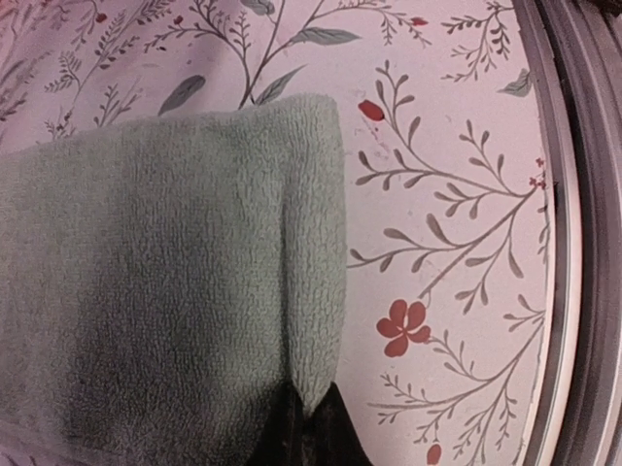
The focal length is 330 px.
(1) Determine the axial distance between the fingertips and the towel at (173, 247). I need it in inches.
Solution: Measured along the approach axis, the fingertips are short of the towel at (173, 247) by 1.0 inches.
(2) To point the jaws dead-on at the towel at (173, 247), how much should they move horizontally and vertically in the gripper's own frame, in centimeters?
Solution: In the tool frame, pointing the fingers straight at the towel at (173, 247) calls for a shift of 4.4 centimeters to the left and 3.8 centimeters up.
